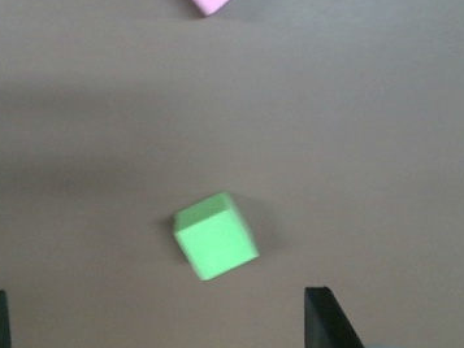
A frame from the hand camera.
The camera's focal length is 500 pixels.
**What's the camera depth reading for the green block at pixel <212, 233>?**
19.7 inches or so.

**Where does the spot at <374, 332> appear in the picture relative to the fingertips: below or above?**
In the picture, the spot at <374, 332> is below the fingertips.

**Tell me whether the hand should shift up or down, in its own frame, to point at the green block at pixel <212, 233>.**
The gripper should go down.

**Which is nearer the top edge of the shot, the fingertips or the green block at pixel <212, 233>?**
The green block at pixel <212, 233> is closer to the top edge than the fingertips.

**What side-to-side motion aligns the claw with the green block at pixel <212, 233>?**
Something like 1.4 inches right.

